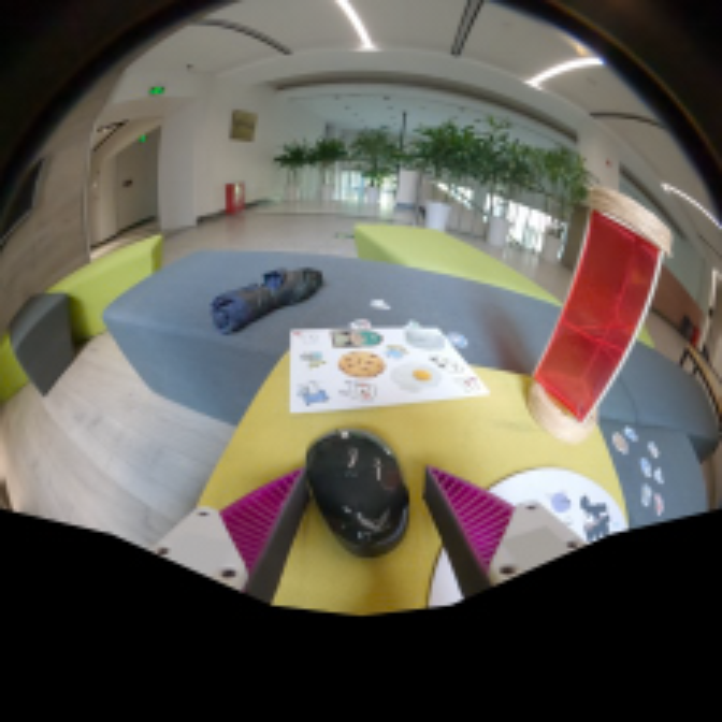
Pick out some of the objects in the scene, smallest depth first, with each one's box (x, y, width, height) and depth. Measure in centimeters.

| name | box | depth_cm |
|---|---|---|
| white round plate | [429, 467, 200, 139] | 19.3 |
| white sticker sheet | [290, 326, 200, 87] | 32.1 |
| folded blue umbrella | [210, 268, 112, 67] | 41.4 |
| blue-gray bench | [103, 251, 616, 210] | 46.4 |
| lime green bench | [355, 226, 206, 80] | 95.6 |
| green potted plant | [493, 139, 49, 106] | 260.9 |
| green potted plant | [477, 116, 48, 129] | 265.7 |
| green potted plant | [403, 119, 74, 110] | 271.0 |
| red fire extinguisher box | [226, 180, 19, 36] | 392.2 |
| green potted plant | [309, 139, 39, 61] | 468.7 |
| green potted plant | [348, 129, 52, 74] | 469.1 |
| green potted plant | [274, 139, 39, 61] | 477.0 |

